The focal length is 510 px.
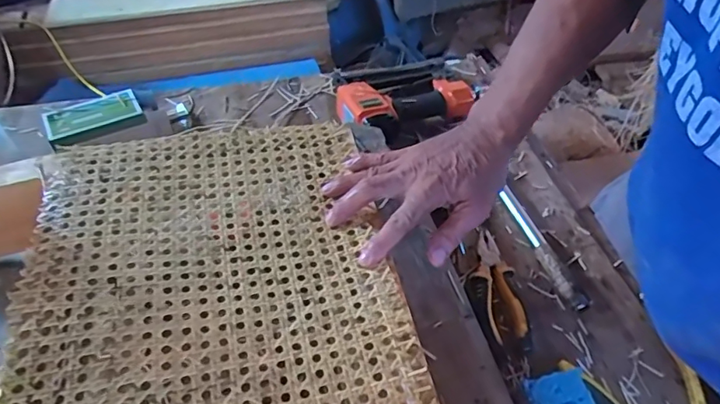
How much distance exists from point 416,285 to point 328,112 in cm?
39.5

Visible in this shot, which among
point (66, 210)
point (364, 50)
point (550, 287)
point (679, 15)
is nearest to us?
point (679, 15)

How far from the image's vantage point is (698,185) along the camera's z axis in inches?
10.61

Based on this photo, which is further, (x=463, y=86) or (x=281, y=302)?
(x=463, y=86)

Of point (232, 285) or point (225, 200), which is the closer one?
point (232, 285)

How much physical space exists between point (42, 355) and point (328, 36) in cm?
194.9

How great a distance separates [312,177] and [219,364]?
0.217 meters

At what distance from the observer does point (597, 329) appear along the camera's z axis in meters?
0.555

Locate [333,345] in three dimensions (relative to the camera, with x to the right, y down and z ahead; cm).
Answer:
(-2.1, 11.5, 40.8)

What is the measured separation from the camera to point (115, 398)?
355mm

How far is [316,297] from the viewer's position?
1.445ft

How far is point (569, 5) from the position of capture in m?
0.431

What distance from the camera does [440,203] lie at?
467 mm

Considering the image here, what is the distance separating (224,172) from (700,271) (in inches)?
16.15

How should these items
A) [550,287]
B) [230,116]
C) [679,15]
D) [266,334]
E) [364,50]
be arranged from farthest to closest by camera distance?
[364,50] > [230,116] > [550,287] > [266,334] > [679,15]

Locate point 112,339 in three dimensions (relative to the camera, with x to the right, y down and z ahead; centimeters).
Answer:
(-18.6, 10.3, 38.2)

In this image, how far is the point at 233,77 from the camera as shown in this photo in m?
1.887

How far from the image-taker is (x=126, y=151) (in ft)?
1.677

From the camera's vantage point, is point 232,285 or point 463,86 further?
point 463,86

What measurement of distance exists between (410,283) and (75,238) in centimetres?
30.4

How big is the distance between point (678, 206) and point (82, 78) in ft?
5.822

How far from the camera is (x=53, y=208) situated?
458 millimetres

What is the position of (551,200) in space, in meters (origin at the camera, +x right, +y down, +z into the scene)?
(0.259, -0.002, 0.687)
